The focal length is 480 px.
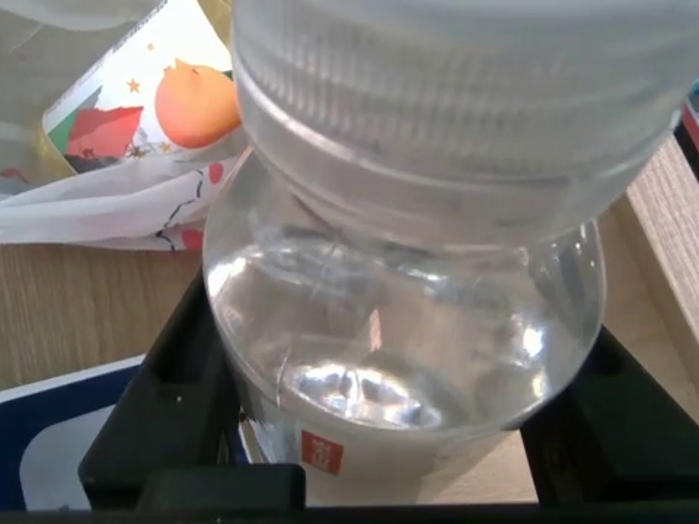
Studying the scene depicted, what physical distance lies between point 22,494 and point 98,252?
142 millimetres

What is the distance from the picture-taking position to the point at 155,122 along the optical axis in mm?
209

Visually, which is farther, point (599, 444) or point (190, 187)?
point (190, 187)

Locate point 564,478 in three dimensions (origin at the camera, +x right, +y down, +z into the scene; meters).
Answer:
(0.037, 0.037, 0.083)

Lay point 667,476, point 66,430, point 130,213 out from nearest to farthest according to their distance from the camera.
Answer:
point 667,476 < point 66,430 < point 130,213

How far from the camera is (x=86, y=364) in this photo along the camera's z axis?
0.217 meters

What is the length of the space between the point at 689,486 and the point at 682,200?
7.28 inches

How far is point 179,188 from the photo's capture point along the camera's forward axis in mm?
206

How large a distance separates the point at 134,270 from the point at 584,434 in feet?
0.799

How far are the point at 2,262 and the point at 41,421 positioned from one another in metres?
0.099

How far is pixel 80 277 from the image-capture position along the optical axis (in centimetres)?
23.0

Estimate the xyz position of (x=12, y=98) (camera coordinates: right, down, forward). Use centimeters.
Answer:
(-16.5, -8.0, 22.1)

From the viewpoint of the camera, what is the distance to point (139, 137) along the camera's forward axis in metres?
0.214

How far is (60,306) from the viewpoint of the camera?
21.6 cm

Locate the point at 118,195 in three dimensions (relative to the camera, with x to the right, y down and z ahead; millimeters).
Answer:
(-92, -26, 182)

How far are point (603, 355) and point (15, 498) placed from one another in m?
0.152

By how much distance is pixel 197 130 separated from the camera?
0.697 feet

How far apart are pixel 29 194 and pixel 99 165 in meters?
0.077

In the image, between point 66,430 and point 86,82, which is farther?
point 86,82

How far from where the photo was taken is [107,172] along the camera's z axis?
18.6 centimetres

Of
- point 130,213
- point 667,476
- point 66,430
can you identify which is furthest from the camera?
point 130,213

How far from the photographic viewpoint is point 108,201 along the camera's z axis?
175mm
